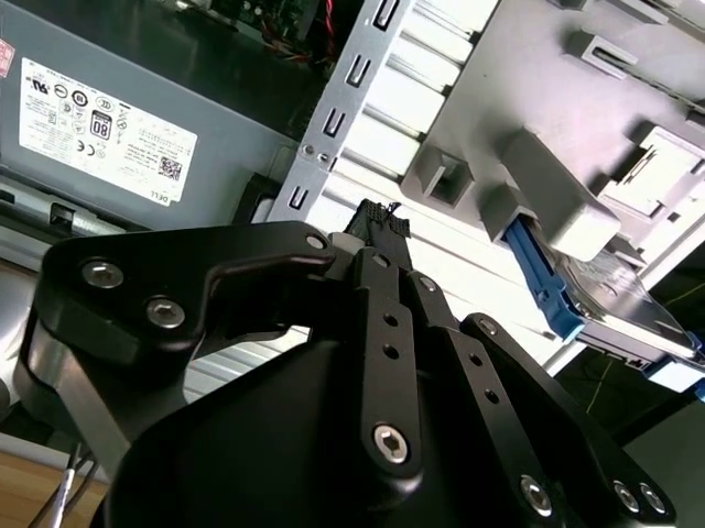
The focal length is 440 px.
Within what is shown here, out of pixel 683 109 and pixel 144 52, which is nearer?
pixel 144 52

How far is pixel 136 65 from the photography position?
0.183 metres

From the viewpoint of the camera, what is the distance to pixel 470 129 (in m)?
0.339

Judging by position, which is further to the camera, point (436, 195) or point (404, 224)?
point (436, 195)

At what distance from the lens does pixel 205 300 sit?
79mm

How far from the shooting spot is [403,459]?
0.063 m

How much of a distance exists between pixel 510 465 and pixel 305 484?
1.28 inches

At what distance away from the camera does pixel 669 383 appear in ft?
0.867

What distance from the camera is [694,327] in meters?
1.405

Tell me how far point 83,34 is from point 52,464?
0.673 meters

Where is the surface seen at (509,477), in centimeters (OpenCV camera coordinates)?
(2.4, 3.3, 6.6)

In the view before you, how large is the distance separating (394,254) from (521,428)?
6.9 centimetres

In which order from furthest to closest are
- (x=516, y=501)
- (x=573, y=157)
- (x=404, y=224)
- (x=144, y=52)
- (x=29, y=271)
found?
(x=29, y=271)
(x=573, y=157)
(x=144, y=52)
(x=404, y=224)
(x=516, y=501)

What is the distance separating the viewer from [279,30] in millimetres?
297

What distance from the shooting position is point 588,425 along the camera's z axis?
9.4 centimetres

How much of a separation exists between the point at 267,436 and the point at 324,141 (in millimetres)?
138

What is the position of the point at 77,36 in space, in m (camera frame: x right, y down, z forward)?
(-0.113, -0.093, 0.178)

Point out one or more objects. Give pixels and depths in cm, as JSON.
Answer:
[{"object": "pale grey moulded plastic holder", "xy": [529, 89], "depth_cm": 32.0}, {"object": "disk", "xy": [622, 303], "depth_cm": 27.3}]
